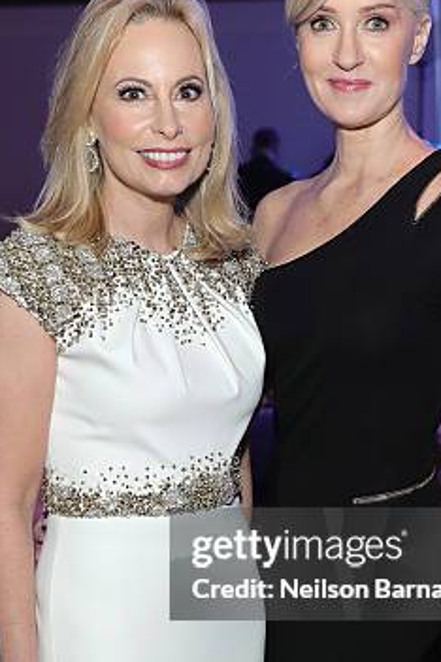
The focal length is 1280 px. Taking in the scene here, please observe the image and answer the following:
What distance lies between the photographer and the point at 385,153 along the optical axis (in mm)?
1893

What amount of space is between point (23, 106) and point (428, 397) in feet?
31.4

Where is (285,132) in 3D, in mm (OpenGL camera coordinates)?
(528, 1603, -10389)

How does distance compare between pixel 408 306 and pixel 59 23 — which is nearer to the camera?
pixel 408 306

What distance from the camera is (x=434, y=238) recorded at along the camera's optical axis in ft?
5.69

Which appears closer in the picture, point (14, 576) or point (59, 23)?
point (14, 576)

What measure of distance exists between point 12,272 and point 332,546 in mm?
621

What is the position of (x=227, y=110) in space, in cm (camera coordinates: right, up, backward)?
(1, 32, -188)

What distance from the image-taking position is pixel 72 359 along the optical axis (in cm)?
170

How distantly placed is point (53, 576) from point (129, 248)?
471mm

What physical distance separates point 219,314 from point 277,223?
28cm

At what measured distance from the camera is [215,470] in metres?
1.79

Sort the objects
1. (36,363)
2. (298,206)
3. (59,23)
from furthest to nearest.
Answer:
(59,23) → (298,206) → (36,363)

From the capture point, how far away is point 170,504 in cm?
175

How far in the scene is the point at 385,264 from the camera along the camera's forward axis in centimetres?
178

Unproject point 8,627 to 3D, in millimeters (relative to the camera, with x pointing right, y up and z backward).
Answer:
(-280, -391, -1685)

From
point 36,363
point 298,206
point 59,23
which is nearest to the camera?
point 36,363

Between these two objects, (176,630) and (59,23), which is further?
(59,23)

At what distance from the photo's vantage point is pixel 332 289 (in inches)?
71.6

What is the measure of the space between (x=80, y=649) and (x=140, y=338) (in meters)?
0.43

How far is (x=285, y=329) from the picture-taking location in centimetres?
185

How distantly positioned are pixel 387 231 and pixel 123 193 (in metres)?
0.38

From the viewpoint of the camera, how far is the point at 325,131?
406 inches
